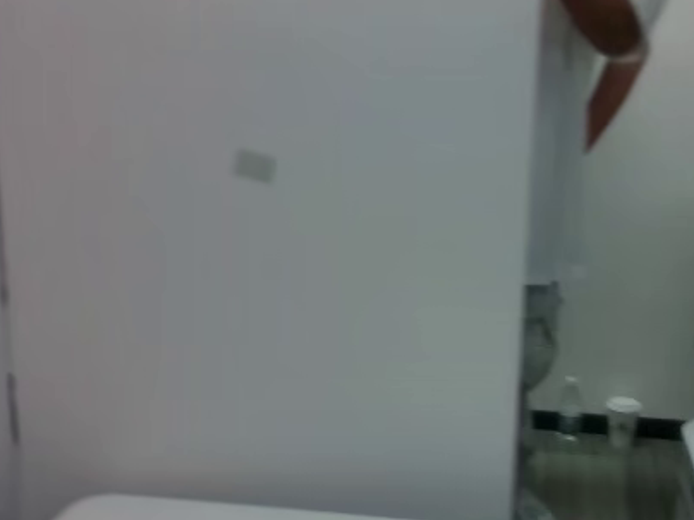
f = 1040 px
the spot at (310, 95) compared to the spot at (543, 469), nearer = the spot at (310, 95)
the spot at (133, 223) distance from lens = 80.3cm
depth of the spot at (243, 352) = 81.6cm
estimated depth of the spot at (612, 296) = 281.5cm
depth to the spot at (432, 33) = 74.1cm
camera-to-spot at (107, 169) distance = 79.5cm
